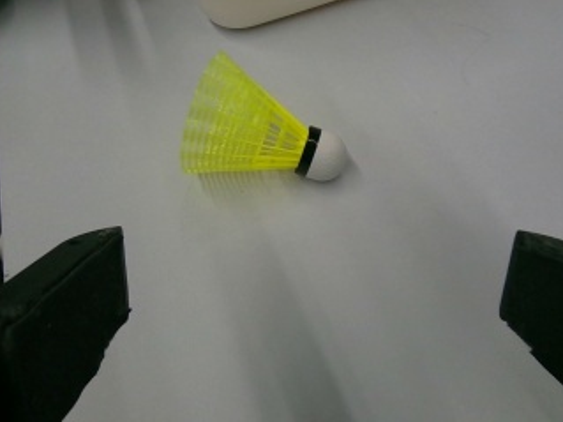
Depth check: which is nearer the camera, the shuttlecock at <255, 135> or the spot at pixel <487, 106>?
The shuttlecock at <255, 135>.
How far back from the lens is the spot at pixel <57, 30>?
0.302 meters.
What is the depth value of the spot at pixel <466, 128>?
0.224 meters.
How far does the camera sit from the spot at pixel <547, 288>?
0.075 meters.
